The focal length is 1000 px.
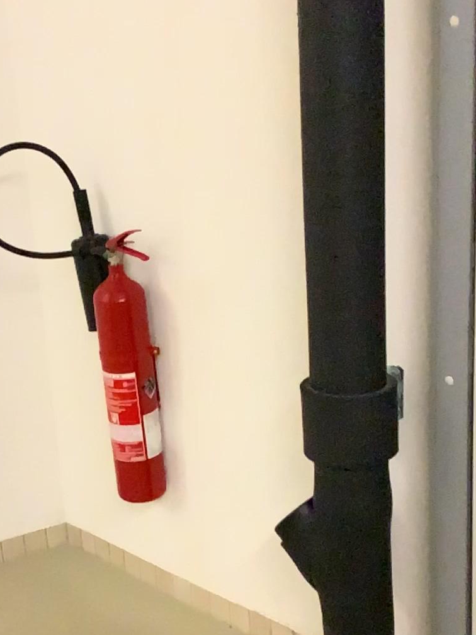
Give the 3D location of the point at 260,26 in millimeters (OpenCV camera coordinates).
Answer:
(46, -614, 2158)

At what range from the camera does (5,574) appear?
301cm

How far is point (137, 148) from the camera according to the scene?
8.31ft

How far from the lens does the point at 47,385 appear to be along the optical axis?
3.02 m

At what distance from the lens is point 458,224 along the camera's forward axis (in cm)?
186

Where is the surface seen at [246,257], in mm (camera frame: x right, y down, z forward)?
(18, -138, 2352)

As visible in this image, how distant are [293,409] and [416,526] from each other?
0.39 m

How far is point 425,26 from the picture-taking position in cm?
190

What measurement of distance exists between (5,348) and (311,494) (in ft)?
4.33

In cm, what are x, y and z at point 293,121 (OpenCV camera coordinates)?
(11, -41, 213)

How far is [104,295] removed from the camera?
2.54 metres

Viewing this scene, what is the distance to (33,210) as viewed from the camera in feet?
9.52

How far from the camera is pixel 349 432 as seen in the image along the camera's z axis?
6.34 feet

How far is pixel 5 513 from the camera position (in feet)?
10.1

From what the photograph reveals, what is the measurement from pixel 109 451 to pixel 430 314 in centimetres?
101
